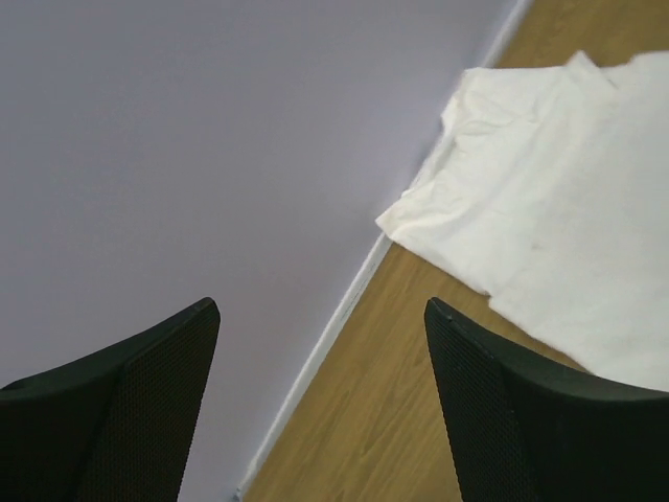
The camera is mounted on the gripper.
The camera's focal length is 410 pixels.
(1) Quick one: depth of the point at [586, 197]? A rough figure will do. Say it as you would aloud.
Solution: thirty-eight centimetres
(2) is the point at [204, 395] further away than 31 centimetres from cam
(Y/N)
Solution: Y
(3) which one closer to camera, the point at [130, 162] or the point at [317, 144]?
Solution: the point at [130, 162]
